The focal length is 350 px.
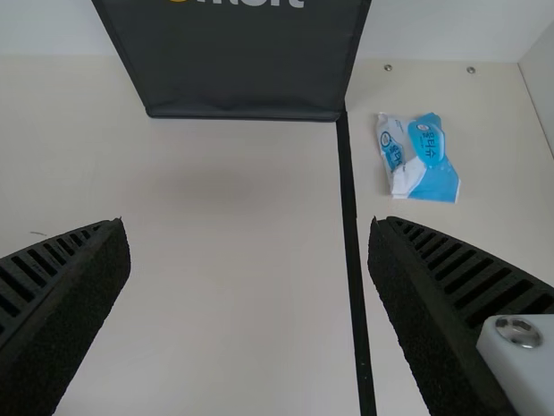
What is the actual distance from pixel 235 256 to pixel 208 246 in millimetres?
37

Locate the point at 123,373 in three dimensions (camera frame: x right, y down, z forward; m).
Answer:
(-0.171, 0.185, 0.389)

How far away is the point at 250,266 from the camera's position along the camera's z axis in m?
0.443

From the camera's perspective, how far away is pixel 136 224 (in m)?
0.463

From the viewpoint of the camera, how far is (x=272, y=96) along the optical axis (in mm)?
500

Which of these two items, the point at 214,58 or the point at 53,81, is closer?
the point at 214,58

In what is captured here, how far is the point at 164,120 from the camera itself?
535mm

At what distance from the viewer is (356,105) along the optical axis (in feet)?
1.819

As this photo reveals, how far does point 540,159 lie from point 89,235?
0.616 meters

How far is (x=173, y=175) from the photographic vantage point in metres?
0.495

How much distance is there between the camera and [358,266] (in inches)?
17.52

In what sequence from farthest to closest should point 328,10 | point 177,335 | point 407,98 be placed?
1. point 407,98
2. point 177,335
3. point 328,10

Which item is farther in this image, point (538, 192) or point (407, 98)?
point (407, 98)

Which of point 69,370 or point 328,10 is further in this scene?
point 328,10

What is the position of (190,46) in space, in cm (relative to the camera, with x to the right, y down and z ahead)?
(-10.5, -19.6, 42.3)

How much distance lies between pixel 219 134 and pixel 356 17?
24.6 centimetres

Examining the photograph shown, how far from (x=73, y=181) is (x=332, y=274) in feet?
1.243

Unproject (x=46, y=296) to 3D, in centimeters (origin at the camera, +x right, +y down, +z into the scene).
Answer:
(-5.0, 1.9, 7.5)

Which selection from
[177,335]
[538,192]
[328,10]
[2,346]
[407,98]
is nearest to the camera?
[2,346]

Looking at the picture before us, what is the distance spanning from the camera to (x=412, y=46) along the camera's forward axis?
57.8cm

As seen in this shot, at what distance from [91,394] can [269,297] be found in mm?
221

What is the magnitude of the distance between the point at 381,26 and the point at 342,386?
517mm

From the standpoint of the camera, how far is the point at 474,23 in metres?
0.540
